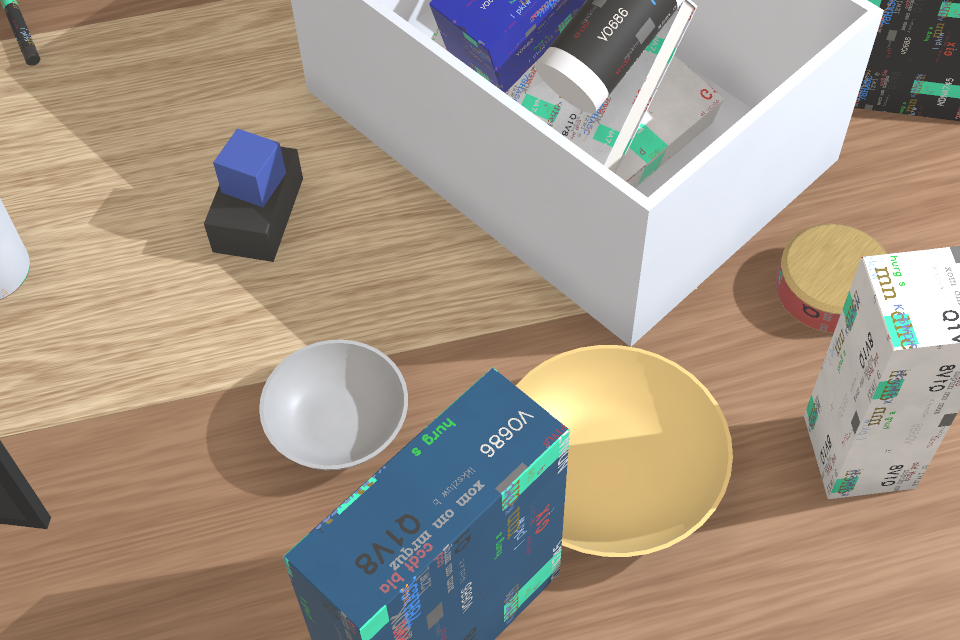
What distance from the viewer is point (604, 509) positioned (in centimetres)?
97.5

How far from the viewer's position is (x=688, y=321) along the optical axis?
1.066 m

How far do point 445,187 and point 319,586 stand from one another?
18.40 inches

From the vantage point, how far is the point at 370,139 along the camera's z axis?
3.840 feet

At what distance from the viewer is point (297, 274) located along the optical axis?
1.096 meters

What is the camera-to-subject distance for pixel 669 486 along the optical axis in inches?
38.74

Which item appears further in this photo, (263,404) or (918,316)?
(263,404)

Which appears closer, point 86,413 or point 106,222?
point 86,413

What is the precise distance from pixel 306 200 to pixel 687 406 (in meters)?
0.364

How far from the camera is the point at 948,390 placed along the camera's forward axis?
86.2cm

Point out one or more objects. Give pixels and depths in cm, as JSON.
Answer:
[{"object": "block", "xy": [250, 167], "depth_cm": 105.7}, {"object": "bowl", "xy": [333, 404], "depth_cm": 102.7}]

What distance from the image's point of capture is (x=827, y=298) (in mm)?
1033

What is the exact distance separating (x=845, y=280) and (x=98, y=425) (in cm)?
57.4

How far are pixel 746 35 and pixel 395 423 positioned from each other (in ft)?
1.429

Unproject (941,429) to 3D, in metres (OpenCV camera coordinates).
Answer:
(0.306, 0.072, 0.907)

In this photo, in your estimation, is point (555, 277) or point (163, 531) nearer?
point (163, 531)

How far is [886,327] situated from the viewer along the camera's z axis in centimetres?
81.9

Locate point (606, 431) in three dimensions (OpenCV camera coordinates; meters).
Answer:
(0.093, 0.082, 1.010)
